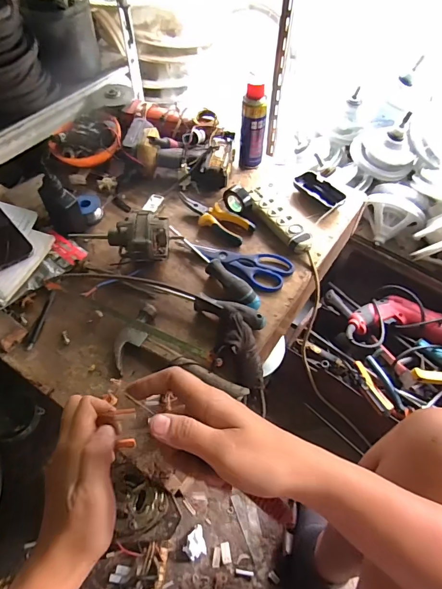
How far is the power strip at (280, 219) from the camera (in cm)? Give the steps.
Opposite edges: (253, 188), (309, 249)
Real size parallel to the image plane ~ 15.5 cm
Size in the image = sqrt((309 - 253)**2 + (249 - 188)**2) = 83 px
Focal length ~ 380 px
Depth = focal length * real size / size in the image = 380 * 15.5 / 83 = 71.0 cm
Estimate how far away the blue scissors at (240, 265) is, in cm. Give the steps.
Opposite edges: (182, 244), (292, 263)
Real size parallel to the image plane ~ 19.6 cm
Size in the image = sqrt((292 - 182)**2 + (263 - 244)**2) = 112 px
Depth = focal length * real size / size in the image = 380 * 19.6 / 112 = 66.5 cm
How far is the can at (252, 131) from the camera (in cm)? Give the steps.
Opposite edges: (256, 84), (251, 169)
Real size parallel to the image plane ~ 17.5 cm
Size in the image = sqrt((256 - 251)**2 + (169 - 84)**2) = 85 px
Depth = focal length * real size / size in the image = 380 * 17.5 / 85 = 78.2 cm
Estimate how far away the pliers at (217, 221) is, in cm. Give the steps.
Opposite edges: (180, 192), (252, 233)
Real size parallel to the image plane ~ 15.7 cm
Size in the image = sqrt((252 - 180)**2 + (233 - 192)**2) = 83 px
Depth = focal length * real size / size in the image = 380 * 15.7 / 83 = 71.9 cm
